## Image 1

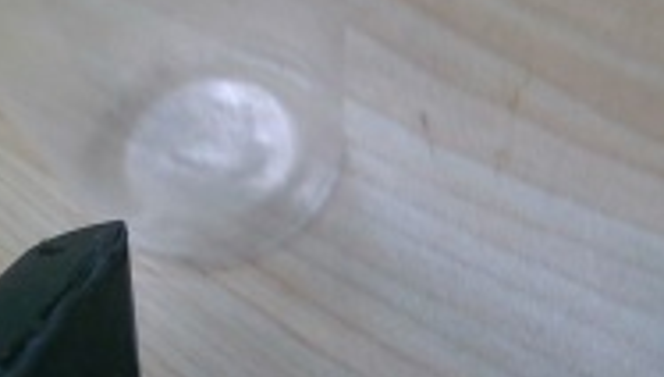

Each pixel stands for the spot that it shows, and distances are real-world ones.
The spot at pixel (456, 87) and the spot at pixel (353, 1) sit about 32 millimetres from each other.
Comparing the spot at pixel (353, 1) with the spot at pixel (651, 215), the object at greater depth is the spot at pixel (353, 1).
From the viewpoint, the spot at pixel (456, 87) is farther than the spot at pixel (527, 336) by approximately 29 millimetres.
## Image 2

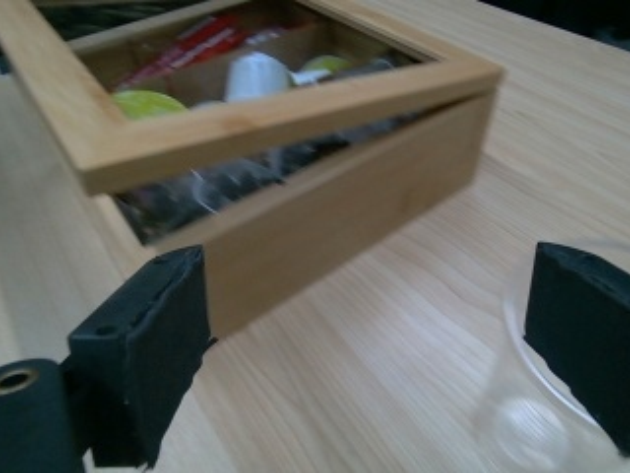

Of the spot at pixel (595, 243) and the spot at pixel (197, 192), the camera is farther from the spot at pixel (595, 243).
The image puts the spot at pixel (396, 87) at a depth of 207 millimetres.
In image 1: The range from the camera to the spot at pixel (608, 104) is 145 millimetres.
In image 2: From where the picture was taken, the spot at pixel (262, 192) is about 199 millimetres away.
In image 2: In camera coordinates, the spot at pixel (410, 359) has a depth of 217 millimetres.
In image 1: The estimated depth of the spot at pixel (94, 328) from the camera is 78 millimetres.
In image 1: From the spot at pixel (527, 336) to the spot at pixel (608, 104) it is 51 millimetres.
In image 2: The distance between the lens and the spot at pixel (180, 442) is 197 millimetres.
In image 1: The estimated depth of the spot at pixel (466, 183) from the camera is 138 millimetres.
